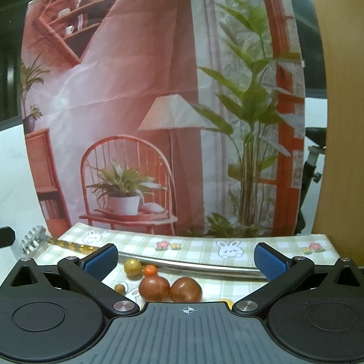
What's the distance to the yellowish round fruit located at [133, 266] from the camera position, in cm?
~47.5 centimeters
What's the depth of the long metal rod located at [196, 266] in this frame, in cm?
~47.7 centimeters
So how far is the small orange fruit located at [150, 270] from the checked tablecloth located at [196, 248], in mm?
~171 millimeters
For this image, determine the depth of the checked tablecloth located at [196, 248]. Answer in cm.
~59.5 centimeters
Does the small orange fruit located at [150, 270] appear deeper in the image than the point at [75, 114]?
no
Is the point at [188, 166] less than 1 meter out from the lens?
yes
